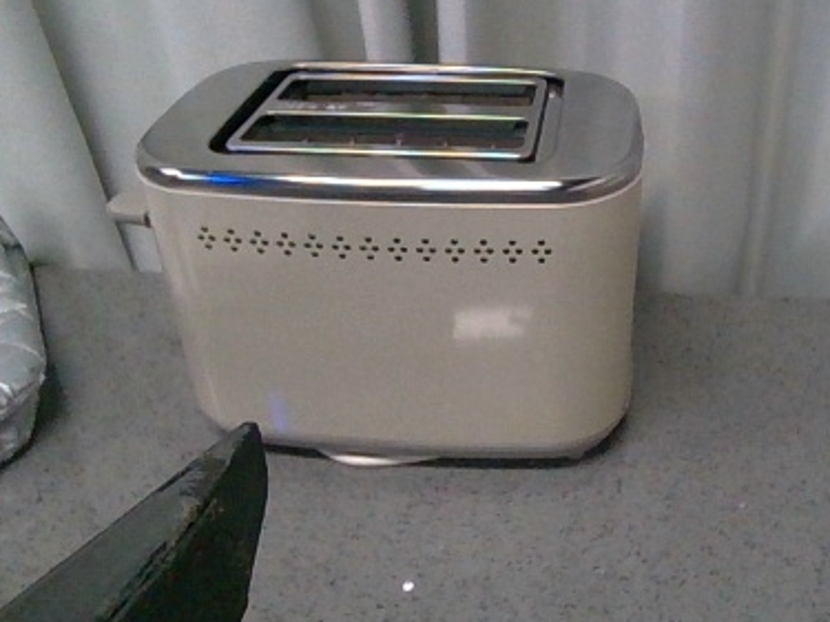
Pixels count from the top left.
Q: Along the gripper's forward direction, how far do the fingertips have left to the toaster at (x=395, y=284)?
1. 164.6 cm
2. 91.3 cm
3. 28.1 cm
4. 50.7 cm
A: 3. 28.1 cm
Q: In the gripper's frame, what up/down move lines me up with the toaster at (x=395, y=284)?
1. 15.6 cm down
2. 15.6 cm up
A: 1. 15.6 cm down
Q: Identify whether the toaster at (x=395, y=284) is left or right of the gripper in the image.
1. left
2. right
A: 1. left
